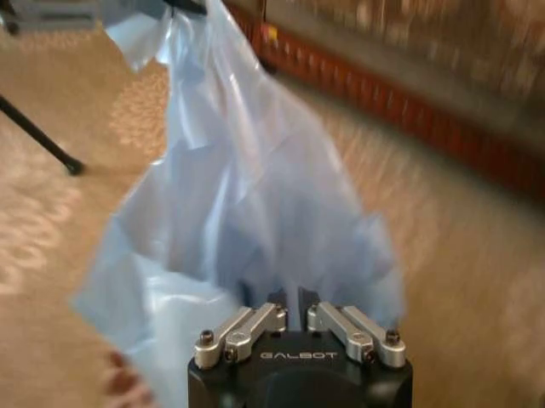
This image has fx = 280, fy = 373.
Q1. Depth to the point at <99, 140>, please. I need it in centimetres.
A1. ~69.9cm.

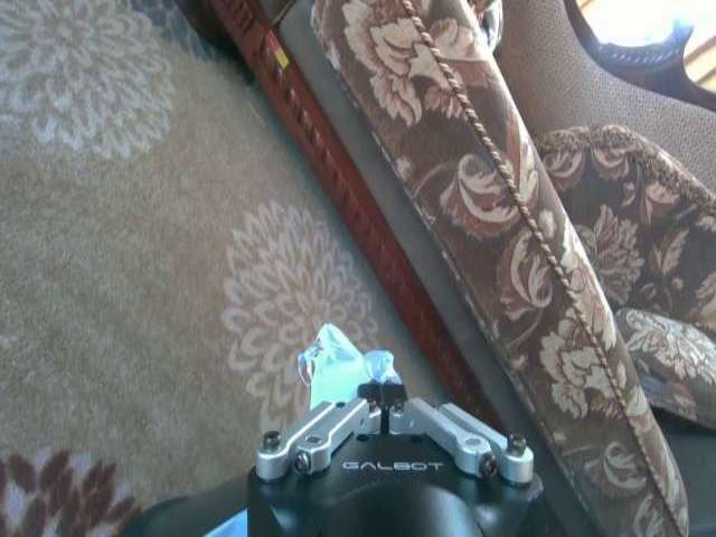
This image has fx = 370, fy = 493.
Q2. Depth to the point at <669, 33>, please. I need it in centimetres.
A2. ~130.7cm.

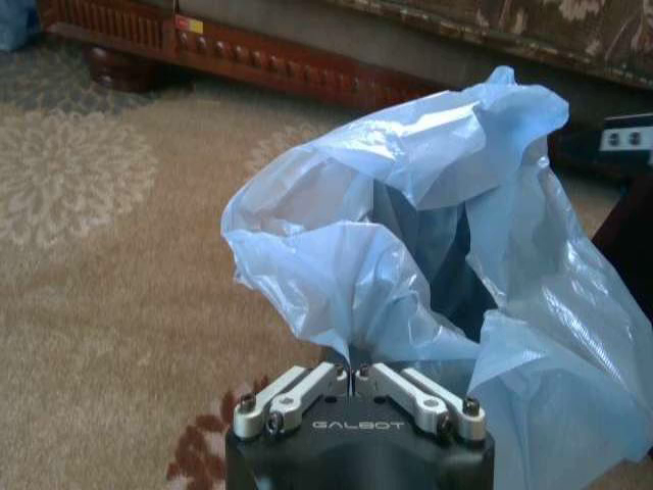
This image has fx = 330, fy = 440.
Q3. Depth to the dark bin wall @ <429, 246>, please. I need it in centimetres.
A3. ~27.0cm.

